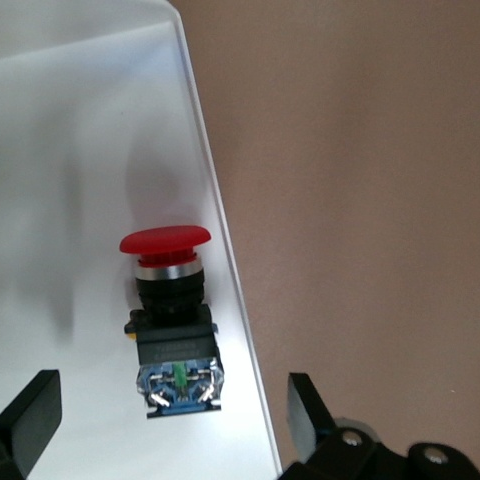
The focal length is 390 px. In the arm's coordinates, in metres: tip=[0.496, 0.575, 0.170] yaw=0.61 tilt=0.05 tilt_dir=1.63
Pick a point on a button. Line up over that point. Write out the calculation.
Button: at (171, 320)
Spot straight below the gripper: (177, 382)
Gap right in the image ≈ -0.003 m
Gap up in the image ≈ 0.028 m
Image right, in the arm's axes = (cos(yaw), sin(yaw)) = (cos(0.61), sin(0.61)) = (0.820, 0.573)
Image up, in the arm's axes = (-sin(yaw), cos(yaw)) = (-0.573, 0.820)
Move = gap right × image right + gap up × image up = -0.003 × (0.820, 0.573) + 0.028 × (-0.573, 0.820) = (-0.019, 0.021) m
Goal = tip + move = (0.496, 0.575) + (-0.019, 0.021) = (0.477, 0.596) m
Length of the move = √((-0.019)² + 0.021²) = 0.028 m
Lined up before the move (within 0.02 m)? 0.028 ≥ 0.02, so no
